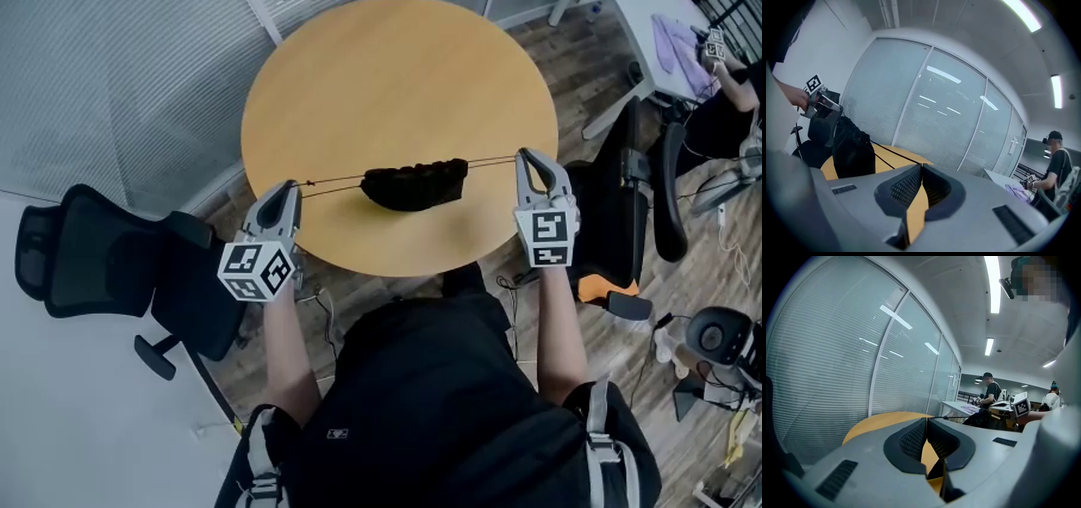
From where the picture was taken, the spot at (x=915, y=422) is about 9.6 centimetres away.
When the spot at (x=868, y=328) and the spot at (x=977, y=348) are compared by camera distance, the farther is the spot at (x=977, y=348).
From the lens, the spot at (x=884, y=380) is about 71.5 centimetres away.
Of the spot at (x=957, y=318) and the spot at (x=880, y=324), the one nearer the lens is the spot at (x=880, y=324).
